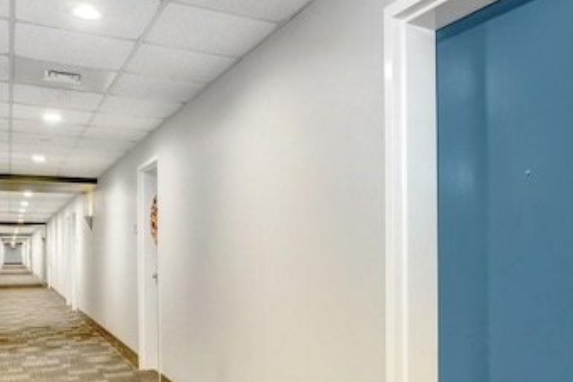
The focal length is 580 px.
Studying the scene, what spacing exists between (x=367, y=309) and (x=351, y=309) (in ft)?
0.43

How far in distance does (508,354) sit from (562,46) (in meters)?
0.99

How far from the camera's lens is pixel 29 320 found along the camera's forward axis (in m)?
10.5

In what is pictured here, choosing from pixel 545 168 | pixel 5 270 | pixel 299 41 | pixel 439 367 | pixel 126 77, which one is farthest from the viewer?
pixel 5 270

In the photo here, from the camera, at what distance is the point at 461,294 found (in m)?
2.02

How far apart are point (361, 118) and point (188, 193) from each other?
102 inches

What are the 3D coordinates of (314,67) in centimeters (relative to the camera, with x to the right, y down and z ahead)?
(14, -58, 286)

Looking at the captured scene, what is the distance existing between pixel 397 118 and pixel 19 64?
9.27 ft

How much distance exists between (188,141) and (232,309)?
64.8 inches

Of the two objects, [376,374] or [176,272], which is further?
[176,272]

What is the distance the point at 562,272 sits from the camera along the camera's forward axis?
5.28ft

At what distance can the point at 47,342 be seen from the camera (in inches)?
320

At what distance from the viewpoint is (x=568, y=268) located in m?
1.59

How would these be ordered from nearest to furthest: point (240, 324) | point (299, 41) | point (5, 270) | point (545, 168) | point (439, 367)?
1. point (545, 168)
2. point (439, 367)
3. point (299, 41)
4. point (240, 324)
5. point (5, 270)

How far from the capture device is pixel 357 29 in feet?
8.21

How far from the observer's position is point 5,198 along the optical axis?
13172 millimetres

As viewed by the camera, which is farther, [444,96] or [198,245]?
[198,245]

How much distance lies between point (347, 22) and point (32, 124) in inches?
164

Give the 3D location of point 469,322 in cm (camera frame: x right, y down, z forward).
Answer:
(65, 47, 197)

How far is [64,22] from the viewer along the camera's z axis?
129 inches

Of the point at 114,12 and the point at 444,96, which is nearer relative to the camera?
the point at 444,96

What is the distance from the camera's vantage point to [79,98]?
15.9ft

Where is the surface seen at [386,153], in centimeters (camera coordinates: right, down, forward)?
(38, -14, 219)
